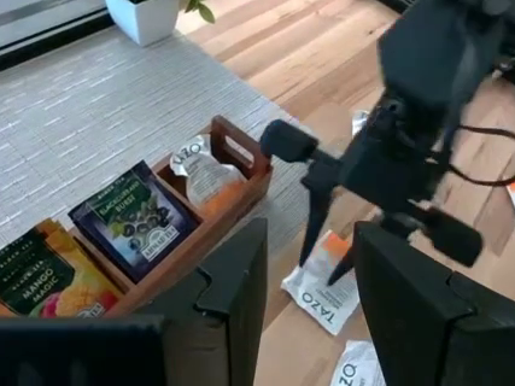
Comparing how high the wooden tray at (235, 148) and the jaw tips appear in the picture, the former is higher.
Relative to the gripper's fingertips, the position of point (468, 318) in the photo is lower.
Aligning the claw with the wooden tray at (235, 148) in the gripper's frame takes 0.05 metres left and 0.05 metres down.
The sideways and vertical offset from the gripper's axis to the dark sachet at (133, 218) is 0.13 metres left and 0.08 metres down.
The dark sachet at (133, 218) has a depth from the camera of 0.31 metres.
